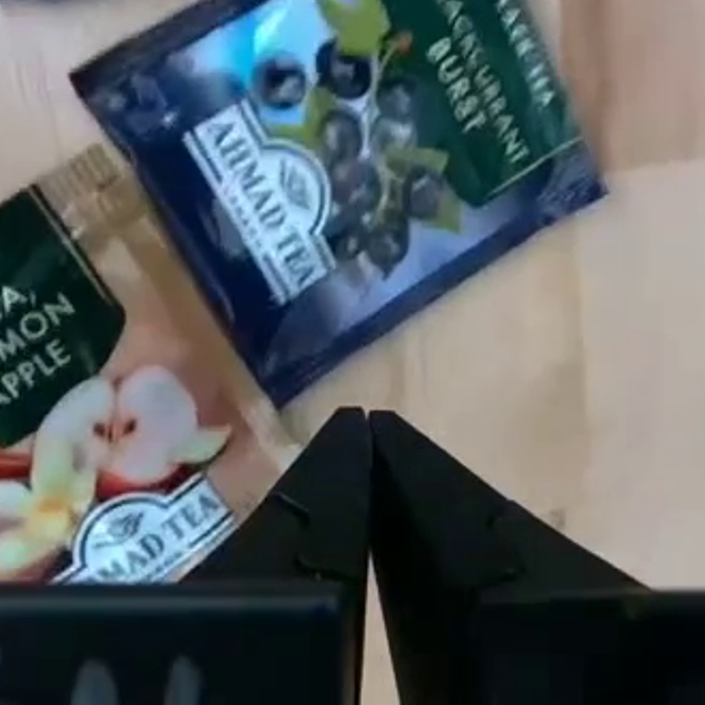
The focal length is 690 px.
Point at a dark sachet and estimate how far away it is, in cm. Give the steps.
Position in the image: (336, 116)
Edge pixels: (173, 241), (530, 18)
Size in the image = √((530 − 173)² + (241 − 18)²) = 421 px
Real size ≈ 7.7 cm
Depth = focal length × real size / size in the image = 690 × 7.7 / 421 = 12.6 cm
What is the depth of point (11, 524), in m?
0.113
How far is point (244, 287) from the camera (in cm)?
12.0
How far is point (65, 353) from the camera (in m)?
0.111
